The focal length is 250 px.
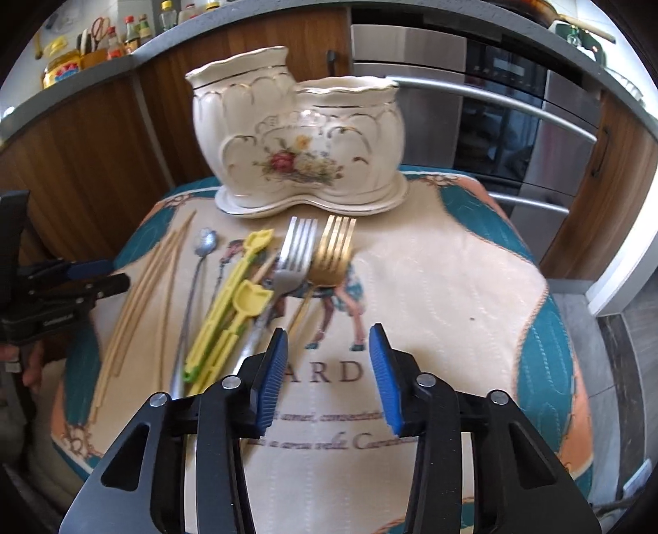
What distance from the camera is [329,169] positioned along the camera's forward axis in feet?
0.571

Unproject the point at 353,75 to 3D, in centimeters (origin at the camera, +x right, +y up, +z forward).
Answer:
(4.1, 33.9, 34.0)

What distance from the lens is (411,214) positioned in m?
0.220

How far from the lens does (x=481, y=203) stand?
0.746 ft

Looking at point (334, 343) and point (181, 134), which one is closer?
point (334, 343)

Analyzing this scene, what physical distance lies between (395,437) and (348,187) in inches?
6.71

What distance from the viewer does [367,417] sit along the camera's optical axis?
0.376 ft

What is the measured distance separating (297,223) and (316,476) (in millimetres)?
190

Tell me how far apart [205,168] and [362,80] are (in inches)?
18.70

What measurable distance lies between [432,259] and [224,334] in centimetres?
15.7

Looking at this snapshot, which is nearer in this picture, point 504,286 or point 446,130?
point 504,286

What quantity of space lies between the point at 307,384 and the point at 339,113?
0.169 m

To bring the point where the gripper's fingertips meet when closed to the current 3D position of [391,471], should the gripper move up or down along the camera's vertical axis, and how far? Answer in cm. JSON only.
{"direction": "down", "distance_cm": 6.2}

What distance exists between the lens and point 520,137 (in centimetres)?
104.7

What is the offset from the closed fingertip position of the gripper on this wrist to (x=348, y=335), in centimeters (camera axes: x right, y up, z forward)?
(1.1, -0.2, 1.9)

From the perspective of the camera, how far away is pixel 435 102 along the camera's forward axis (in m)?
0.356

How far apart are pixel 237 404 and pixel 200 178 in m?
0.608

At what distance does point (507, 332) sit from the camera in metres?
0.134

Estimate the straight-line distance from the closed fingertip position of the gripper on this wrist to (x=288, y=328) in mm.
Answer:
38

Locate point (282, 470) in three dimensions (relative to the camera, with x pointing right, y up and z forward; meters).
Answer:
(-0.024, -0.101, 0.097)

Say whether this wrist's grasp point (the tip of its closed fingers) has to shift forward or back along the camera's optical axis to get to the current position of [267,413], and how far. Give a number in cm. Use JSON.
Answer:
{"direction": "back", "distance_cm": 5.5}

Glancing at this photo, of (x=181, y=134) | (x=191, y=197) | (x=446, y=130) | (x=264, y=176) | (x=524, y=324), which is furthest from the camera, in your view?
(x=181, y=134)

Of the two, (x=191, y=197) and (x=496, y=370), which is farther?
(x=191, y=197)

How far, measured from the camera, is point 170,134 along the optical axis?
44.0 cm

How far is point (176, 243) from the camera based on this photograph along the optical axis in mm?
223

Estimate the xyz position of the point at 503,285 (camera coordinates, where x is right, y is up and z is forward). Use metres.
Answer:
(0.132, -0.011, 0.159)

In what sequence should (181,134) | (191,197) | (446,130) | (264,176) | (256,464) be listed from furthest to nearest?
(181,134) > (446,130) > (191,197) > (264,176) > (256,464)
